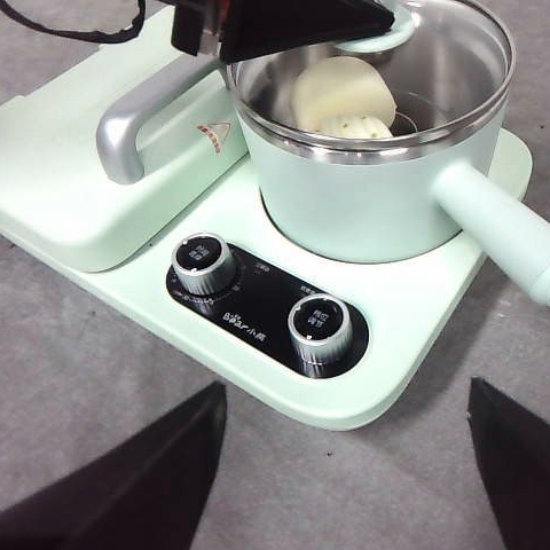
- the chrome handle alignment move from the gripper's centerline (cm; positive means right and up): [-13.2, 4.1]
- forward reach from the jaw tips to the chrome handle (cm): 20.9
